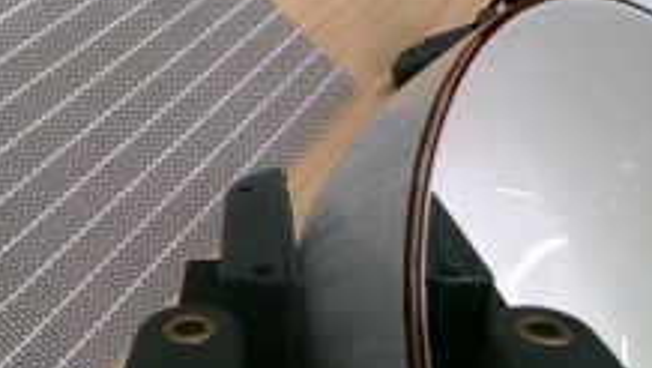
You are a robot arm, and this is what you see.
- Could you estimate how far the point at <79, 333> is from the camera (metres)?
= 0.203
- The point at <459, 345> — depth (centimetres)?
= 8.0
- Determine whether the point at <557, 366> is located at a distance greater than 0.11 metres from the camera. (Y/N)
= N
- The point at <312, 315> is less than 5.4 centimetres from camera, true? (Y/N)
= N
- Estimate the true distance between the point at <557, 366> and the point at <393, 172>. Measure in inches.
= 1.3
